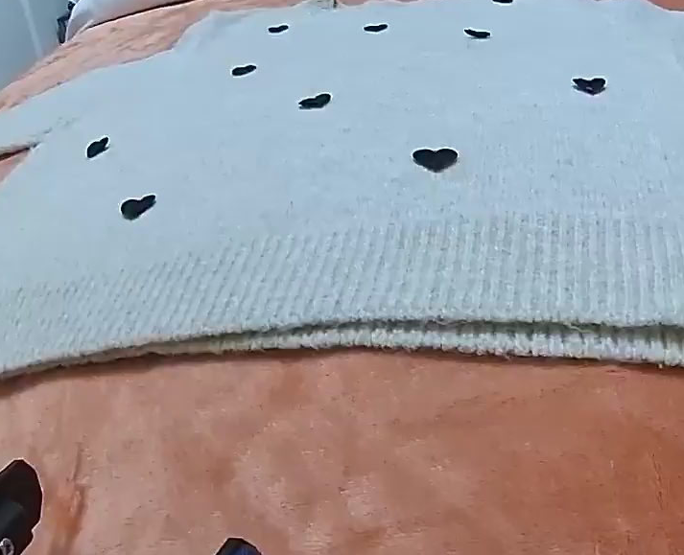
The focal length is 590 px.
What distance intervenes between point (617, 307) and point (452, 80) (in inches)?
8.76

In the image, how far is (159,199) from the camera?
0.984 feet

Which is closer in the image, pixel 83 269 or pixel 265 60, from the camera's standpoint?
pixel 83 269

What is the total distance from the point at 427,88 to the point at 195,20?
57.3cm

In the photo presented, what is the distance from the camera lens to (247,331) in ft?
0.670

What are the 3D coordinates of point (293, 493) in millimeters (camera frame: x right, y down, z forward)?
(-15, 58, 156)

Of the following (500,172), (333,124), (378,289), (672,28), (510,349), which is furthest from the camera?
(672,28)

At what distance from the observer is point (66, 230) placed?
0.993 ft

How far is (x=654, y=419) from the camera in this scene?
14.5 centimetres

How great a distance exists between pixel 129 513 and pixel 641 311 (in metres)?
0.169

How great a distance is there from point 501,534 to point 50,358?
0.603 ft

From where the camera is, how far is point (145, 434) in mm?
186

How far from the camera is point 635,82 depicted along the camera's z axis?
0.311 metres

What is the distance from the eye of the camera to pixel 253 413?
182 millimetres

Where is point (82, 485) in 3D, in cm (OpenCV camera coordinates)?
(-9.0, 6.2, 17.6)

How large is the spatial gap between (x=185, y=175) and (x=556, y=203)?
0.639 ft

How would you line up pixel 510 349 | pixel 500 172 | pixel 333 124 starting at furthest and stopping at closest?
pixel 333 124
pixel 500 172
pixel 510 349

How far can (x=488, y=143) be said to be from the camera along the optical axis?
0.273 meters

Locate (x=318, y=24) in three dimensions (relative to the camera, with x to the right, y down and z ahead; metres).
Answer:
(-0.035, -0.240, 0.533)

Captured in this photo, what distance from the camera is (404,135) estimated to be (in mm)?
295

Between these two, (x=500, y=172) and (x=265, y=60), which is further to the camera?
(x=265, y=60)

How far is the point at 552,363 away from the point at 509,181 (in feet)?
0.324

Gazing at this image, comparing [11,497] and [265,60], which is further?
[265,60]
